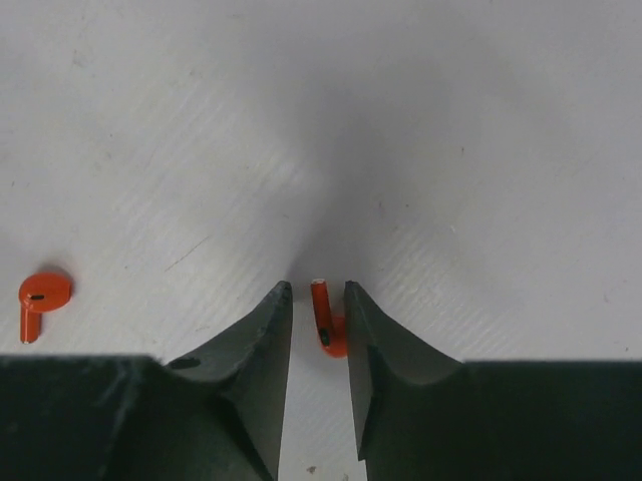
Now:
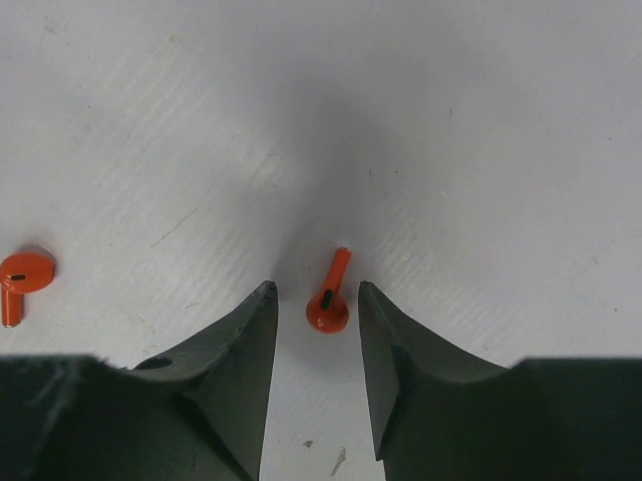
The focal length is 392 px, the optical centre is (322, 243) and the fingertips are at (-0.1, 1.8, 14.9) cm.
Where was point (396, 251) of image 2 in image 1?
[404, 283]
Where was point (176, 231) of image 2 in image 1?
[189, 257]
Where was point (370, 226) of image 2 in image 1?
[379, 258]
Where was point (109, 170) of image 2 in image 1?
[128, 196]
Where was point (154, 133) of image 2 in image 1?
[173, 162]
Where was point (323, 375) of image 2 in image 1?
[329, 399]
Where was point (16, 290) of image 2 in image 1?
[35, 309]
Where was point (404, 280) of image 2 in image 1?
[412, 311]
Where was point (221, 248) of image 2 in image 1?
[232, 274]
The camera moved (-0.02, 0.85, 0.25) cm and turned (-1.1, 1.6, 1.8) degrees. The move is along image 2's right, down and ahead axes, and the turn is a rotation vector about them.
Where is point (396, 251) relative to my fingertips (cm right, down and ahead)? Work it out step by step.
In image 1: (404, 283)
Lens distortion: small
With the camera's turn undone = (404, 283) rotated by (1.1, -1.6, -1.8) degrees = (394, 273)
Shift in y = 273 - 251 = 22 px
Pixels from centre = 273 - 243 = 30 px
Depth = (focal length · move down - pixels from centre · move ahead) / shift = (392 · 0.85 - 30 · 0.25) / 22 = (333.2 - 7.5) / 22 = 325.7 / 22 = 14.8 cm
Right of the camera = (x - centre x) · depth / focal length = (396 - 322) · 14.8 / 392 = 2.8 cm
Down from the camera = (y - centre y) · depth / focal length = (251 - 243) · 14.8 / 392 = 0.3 cm
Offset = (right, down, depth) - fingertips = (2.8, 0.3, 14.8) - (-0.1, 1.8, 14.9) = (2.9, -1.5, -0.1) cm
Would closing now pinch that exact spot? maybe
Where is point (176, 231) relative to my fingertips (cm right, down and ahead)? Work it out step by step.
In image 1: (189, 257)
Lens distortion: small
With the camera's turn undone = (189, 257) rotated by (1.1, -1.6, -1.8) degrees = (177, 254)
Shift in y = 254 - 231 = 23 px
Pixels from centre = 254 - 243 = 11 px
Depth = (focal length · move down - pixels from centre · move ahead) / shift = (392 · 0.85 - 11 · 0.25) / 23 = (333.2 - 2.75) / 23 = 330.45 / 23 = 14.4 cm
Right of the camera = (x - centre x) · depth / focal length = (176 - 322) · 14.4 / 392 = -5.4 cm
Down from the camera = (y - centre y) · depth / focal length = (231 - 243) · 14.4 / 392 = -0.4 cm
Offset = (right, down, depth) - fingertips = (-5.4, -0.4, 14.4) - (-0.1, 1.8, 14.9) = (-5.3, -2.2, -0.5) cm
Would closing now pinch that exact spot? no
